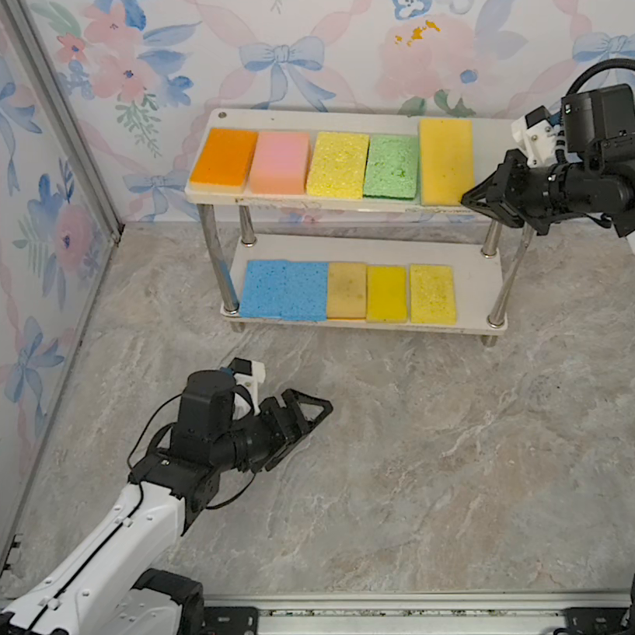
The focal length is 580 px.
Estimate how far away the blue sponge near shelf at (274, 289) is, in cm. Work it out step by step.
Edges: (241, 289), (307, 289)
Physical size ~ 11.7 cm
Size in pixels = 307 - 241 = 66 px
Distance = focal length * physical size / size in pixels = 580 * 11.7 / 66 = 102.8 cm
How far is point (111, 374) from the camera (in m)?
1.009
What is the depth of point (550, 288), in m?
1.135
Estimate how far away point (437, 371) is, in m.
1.015
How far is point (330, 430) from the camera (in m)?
0.944
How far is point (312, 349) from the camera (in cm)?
104.1
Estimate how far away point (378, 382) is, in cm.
99.9
